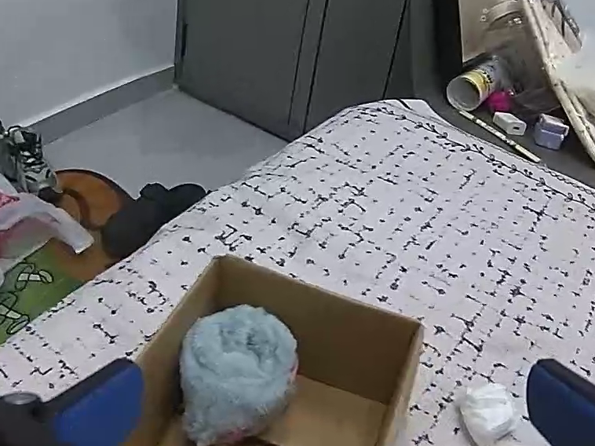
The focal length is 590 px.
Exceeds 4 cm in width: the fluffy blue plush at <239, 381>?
yes
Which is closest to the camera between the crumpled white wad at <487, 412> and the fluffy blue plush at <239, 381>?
the fluffy blue plush
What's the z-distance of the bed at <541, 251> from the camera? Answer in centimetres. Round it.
62 cm
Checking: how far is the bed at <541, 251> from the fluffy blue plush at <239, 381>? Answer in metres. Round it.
0.40 m
